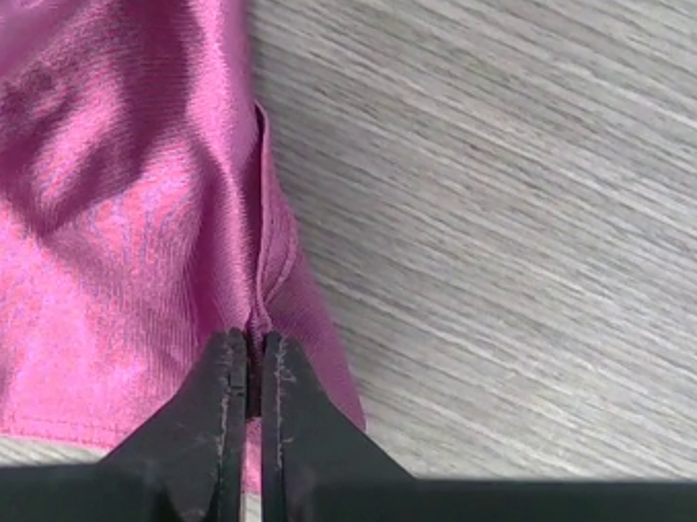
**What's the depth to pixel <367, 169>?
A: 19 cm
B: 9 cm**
A

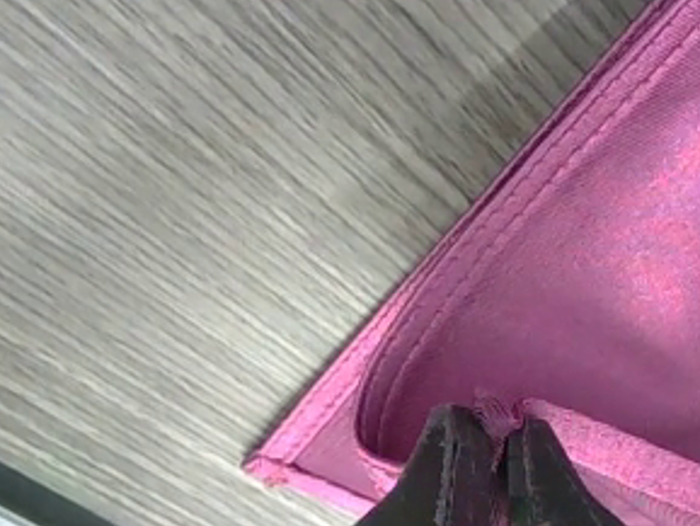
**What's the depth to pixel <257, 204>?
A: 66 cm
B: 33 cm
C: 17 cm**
C

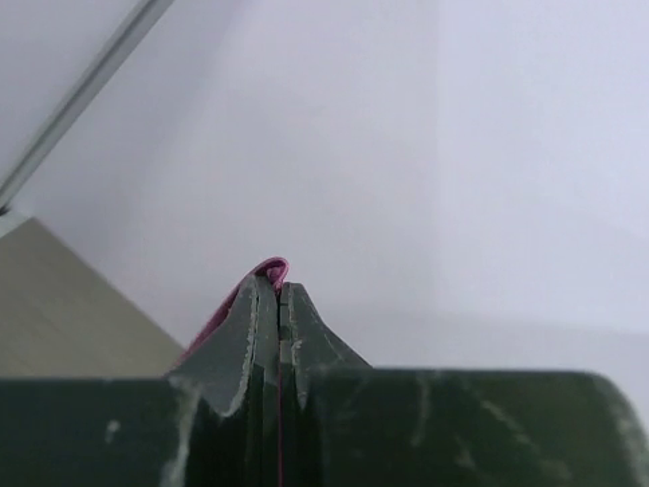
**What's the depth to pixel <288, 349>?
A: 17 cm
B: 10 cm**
B

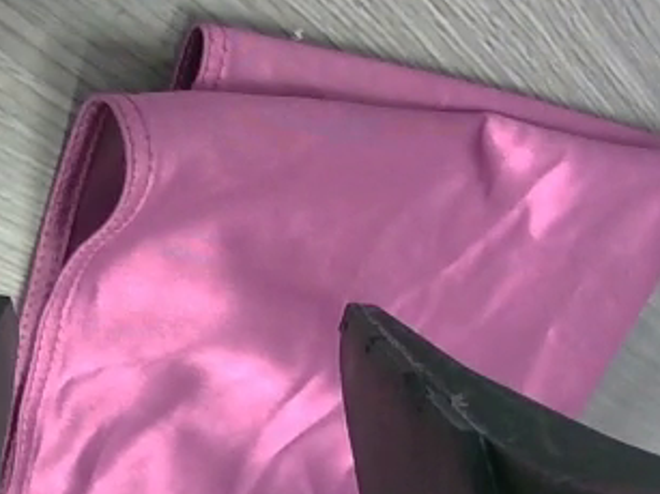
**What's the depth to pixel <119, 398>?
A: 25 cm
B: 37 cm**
A

